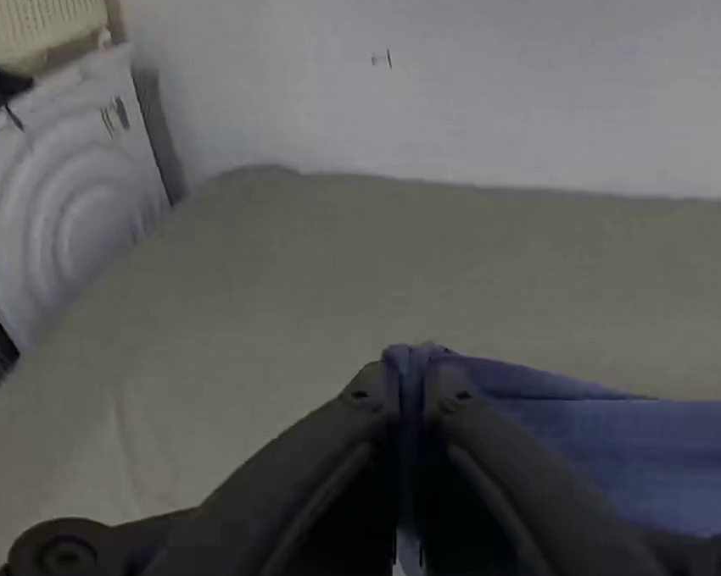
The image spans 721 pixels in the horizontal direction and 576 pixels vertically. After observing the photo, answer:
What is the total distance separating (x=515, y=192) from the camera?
0.96 meters

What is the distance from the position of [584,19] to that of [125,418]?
103.4cm

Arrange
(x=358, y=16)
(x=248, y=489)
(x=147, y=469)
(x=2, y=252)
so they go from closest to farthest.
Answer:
(x=248, y=489) → (x=147, y=469) → (x=2, y=252) → (x=358, y=16)

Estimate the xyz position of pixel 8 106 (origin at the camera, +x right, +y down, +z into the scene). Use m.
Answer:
(-0.673, -0.289, 0.710)

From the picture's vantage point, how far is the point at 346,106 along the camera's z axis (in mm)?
1024

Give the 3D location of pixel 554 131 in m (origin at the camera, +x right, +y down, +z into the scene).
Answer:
(0.409, -0.319, 0.916)

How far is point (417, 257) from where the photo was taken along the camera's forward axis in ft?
2.74

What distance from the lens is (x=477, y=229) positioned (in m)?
0.88

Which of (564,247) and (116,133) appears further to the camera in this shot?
(116,133)

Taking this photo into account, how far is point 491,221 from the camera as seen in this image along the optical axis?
34.86 inches

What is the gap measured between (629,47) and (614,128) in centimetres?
17.9

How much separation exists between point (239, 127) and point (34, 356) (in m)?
0.73

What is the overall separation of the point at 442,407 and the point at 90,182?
3.537 feet

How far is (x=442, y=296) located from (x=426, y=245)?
13.8 centimetres

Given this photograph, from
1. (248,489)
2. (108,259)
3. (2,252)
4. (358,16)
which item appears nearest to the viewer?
(248,489)

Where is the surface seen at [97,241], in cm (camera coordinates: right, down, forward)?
(-59.7, -7.6, 100.0)

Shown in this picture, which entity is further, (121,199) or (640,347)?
(121,199)

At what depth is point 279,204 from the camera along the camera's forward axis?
3.321 ft

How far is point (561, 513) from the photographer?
2.53 inches

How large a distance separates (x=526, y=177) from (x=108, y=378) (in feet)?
2.98

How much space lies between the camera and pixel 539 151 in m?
0.96

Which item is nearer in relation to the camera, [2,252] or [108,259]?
[2,252]

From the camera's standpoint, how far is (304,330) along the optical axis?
2.389ft
